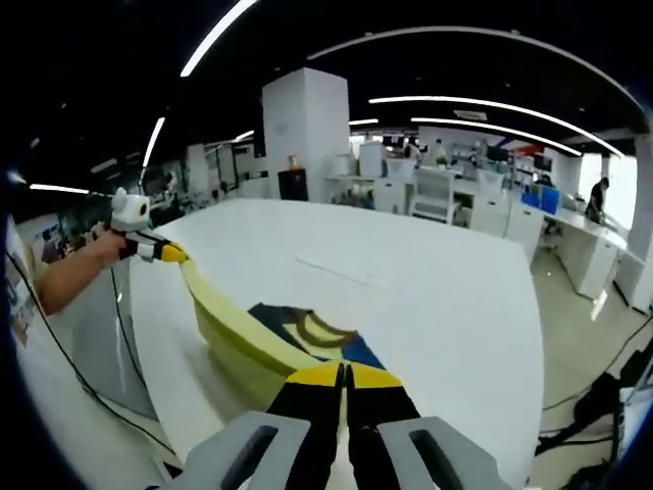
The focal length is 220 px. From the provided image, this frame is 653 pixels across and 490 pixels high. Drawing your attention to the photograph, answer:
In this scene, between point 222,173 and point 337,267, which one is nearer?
point 337,267

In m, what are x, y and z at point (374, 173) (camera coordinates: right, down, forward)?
(0.474, -1.068, 2.471)

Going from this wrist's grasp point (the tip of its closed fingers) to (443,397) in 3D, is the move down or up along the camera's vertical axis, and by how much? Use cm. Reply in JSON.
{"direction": "down", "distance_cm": 15.0}

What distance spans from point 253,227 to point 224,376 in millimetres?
848

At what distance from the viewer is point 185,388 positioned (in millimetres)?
273

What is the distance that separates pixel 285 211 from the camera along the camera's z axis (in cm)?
122.2

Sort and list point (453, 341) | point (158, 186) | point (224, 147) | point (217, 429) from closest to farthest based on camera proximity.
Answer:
point (217, 429), point (453, 341), point (158, 186), point (224, 147)

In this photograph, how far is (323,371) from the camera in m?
0.090

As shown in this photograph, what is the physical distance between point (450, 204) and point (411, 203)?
45.2 centimetres

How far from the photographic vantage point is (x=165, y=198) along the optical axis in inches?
162.95

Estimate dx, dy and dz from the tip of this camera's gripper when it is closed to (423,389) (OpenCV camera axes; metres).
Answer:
(0.122, 0.141, 0.141)

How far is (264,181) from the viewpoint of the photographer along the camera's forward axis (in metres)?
2.264

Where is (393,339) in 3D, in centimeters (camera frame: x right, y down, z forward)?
(10.6, 14.7, 37.6)

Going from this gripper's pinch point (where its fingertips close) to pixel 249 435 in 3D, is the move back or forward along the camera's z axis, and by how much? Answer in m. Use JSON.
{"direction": "back", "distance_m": 0.082}

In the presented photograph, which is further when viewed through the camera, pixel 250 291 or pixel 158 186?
pixel 158 186

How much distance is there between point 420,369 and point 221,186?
20.208ft

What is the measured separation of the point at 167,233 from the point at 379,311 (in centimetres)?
152.0

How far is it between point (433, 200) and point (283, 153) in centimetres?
246.4

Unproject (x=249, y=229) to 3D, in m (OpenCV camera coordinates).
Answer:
(-0.433, -0.156, 1.017)

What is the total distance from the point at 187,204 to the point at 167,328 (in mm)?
5398

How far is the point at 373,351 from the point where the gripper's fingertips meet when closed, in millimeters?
256

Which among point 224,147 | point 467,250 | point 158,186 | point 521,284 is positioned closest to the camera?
point 521,284

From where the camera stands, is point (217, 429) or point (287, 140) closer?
point (217, 429)

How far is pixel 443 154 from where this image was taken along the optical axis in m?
4.560

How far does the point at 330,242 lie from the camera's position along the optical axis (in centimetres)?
78.9

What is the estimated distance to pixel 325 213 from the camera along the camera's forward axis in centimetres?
111.7

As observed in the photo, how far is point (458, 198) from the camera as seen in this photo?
209.5 centimetres
